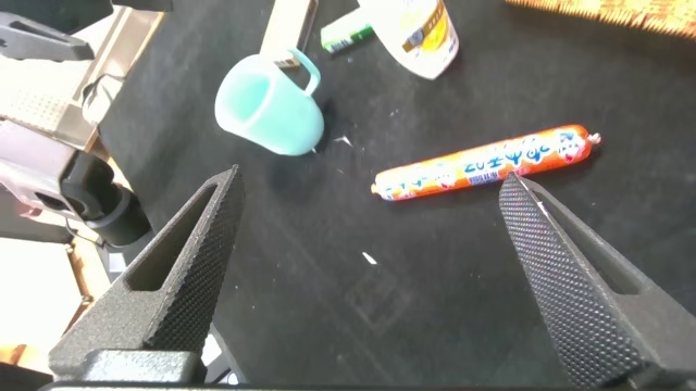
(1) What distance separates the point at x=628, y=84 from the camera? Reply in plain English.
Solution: Relative to the camera, the point at x=628, y=84 sits at a depth of 256 mm.
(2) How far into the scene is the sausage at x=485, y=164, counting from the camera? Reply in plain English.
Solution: The sausage at x=485, y=164 appears at a camera distance of 274 mm.
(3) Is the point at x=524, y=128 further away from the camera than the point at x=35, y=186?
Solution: no
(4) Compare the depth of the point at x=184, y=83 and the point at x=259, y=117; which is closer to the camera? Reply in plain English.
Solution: Between the point at x=184, y=83 and the point at x=259, y=117, the one closer to the camera is the point at x=259, y=117.
